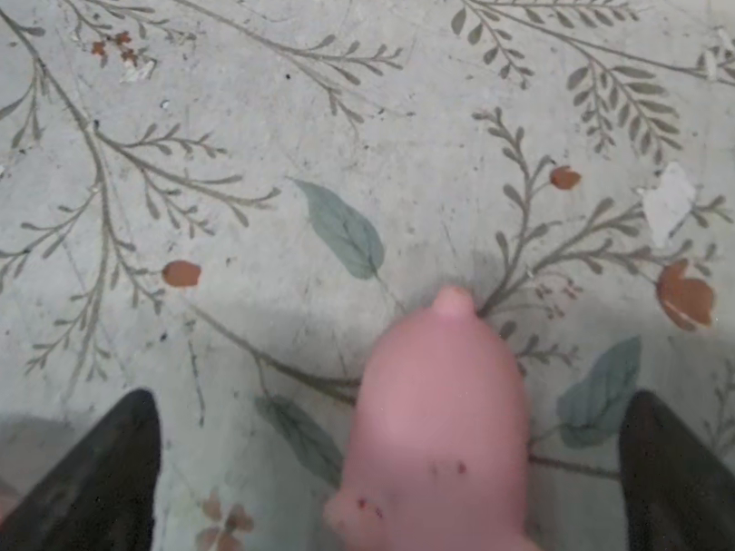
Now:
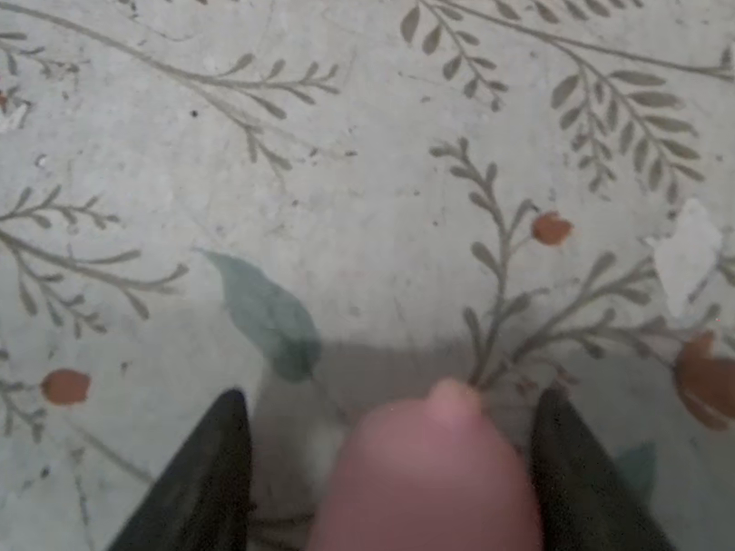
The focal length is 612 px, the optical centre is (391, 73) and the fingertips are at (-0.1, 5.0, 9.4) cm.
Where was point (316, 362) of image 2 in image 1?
[380, 266]
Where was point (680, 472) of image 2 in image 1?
[659, 360]
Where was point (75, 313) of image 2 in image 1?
[190, 219]
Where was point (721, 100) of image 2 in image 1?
[697, 92]
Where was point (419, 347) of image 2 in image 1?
[461, 258]
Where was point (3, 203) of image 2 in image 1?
[133, 134]
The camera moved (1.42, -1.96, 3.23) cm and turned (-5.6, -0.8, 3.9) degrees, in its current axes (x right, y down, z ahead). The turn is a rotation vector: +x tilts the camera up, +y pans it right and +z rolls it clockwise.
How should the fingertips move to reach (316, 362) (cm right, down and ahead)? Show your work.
In image 1: (380, 266)
Lens distortion: small
Corrected for the turn = (380, 266) rotated by (5.6, 0.8, -3.9) degrees = (400, 202)
Parallax in y = 202 - 362 = -160 px
Pixels from centre = 202 - 73 = 129 px
Depth = (focal length * move down - pixels from centre * move ahead) / parallax = (612 * (-1.96) - 129 * 3.23) / (-160) = (-1199.52 - 416.67) / (-160) = -1616.19 / (-160) = 10.1 cm
Right of the camera ≈ -1.2 cm
Down from the camera ≈ 4.5 cm
Offset = (right, down, depth) - fingertips = (-1.2, 4.5, 10.1) - (-0.1, 5.0, 9.4) = (-1.1, -0.5, 0.7) cm
Is that point where the fingertips would close? maybe
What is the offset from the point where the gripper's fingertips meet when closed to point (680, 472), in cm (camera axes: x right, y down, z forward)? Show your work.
In image 1: (659, 360)
Lens distortion: small
Corrected for the turn = (659, 360) rotated by (5.6, 0.8, -3.9) degrees = (675, 273)
Parallax in y = 273 - 472 = -199 px
Pixels from centre = 273 - 73 = 200 px
Depth = (focal length * move down - pixels from centre * move ahead) / parallax = (612 * (-1.96) - 200 * 3.23) / (-199) = (-1199.52 - 646) / (-199) = -1845.52 / (-199) = 9.3 cm
Right of the camera ≈ 4.4 cm
Down from the camera ≈ 5.7 cm
Offset = (right, down, depth) - fingertips = (4.4, 5.7, 9.3) - (-0.1, 5.0, 9.4) = (4.5, 0.7, -0.1) cm
Is that point where the fingertips would close? maybe
